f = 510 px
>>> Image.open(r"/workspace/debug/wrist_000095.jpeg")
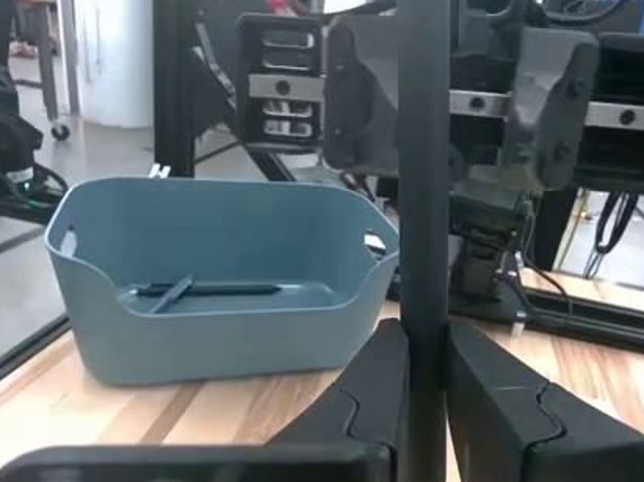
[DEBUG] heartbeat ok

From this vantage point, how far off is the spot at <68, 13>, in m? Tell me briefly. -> Roughly 3.81 meters.
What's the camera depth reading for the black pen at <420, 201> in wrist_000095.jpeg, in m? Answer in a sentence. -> The camera is 0.09 meters from the black pen at <420, 201> in wrist_000095.jpeg.
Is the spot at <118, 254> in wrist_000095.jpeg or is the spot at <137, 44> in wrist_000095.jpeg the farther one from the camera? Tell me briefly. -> the spot at <137, 44> in wrist_000095.jpeg
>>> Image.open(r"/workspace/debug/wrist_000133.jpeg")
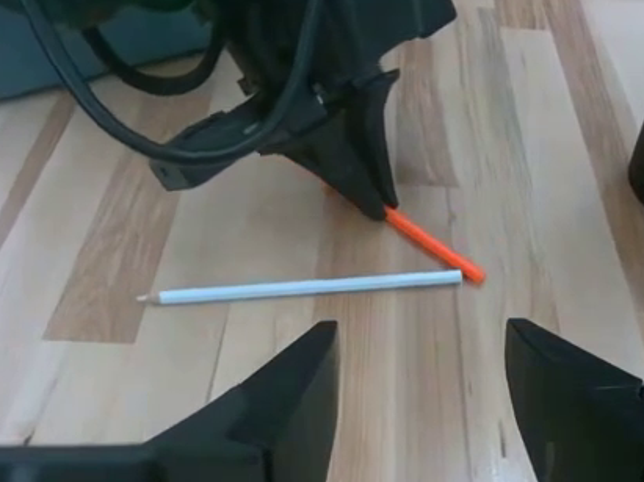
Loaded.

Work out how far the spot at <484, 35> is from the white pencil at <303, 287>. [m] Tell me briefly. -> Around 0.28 meters, point to point.
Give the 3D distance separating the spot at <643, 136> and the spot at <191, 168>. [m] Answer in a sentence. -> It's about 0.27 meters.
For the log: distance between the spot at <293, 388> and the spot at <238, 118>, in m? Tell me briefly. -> Just about 0.18 meters.
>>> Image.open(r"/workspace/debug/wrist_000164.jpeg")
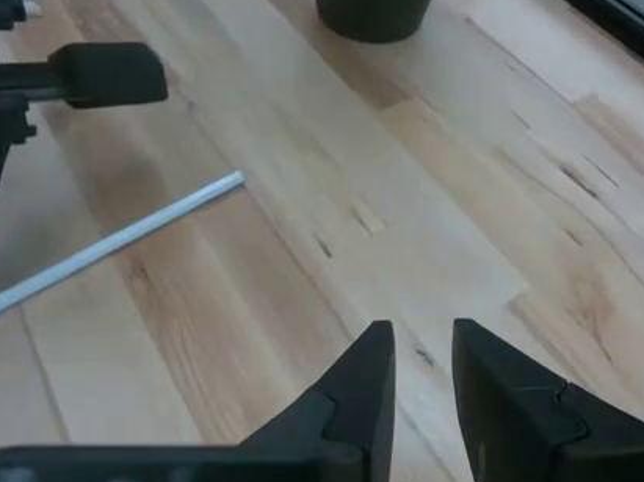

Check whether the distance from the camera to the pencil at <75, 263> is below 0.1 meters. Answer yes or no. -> No
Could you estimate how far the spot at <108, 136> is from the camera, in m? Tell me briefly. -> Depth: 0.31 meters.
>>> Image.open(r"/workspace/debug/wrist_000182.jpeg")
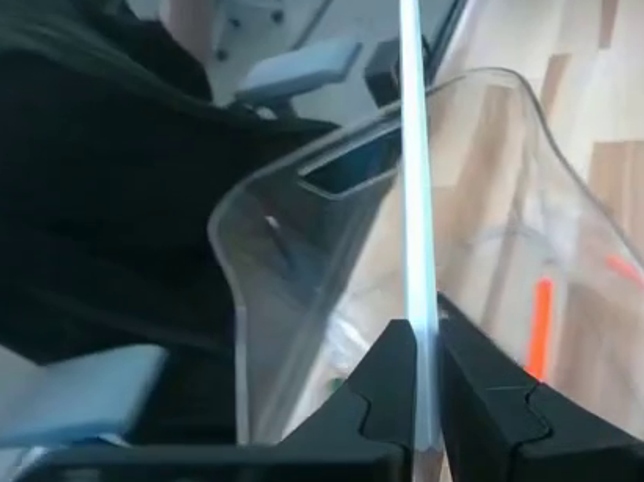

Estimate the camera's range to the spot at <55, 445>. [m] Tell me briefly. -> Estimated at 0.60 meters.
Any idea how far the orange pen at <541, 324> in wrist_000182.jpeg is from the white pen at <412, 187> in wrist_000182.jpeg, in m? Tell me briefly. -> About 0.17 meters apart.
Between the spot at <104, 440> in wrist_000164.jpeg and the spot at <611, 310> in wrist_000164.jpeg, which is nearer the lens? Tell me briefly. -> Should be the spot at <104, 440> in wrist_000164.jpeg.
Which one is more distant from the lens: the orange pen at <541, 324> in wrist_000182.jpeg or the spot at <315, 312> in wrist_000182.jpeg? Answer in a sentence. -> I think the spot at <315, 312> in wrist_000182.jpeg.
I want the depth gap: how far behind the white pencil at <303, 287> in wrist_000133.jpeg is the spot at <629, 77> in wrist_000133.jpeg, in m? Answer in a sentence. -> That's about 0.10 meters.
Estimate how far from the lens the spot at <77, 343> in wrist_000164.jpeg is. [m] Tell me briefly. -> Depth: 0.24 meters.
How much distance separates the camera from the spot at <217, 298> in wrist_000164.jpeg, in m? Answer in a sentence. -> The depth is 0.25 meters.
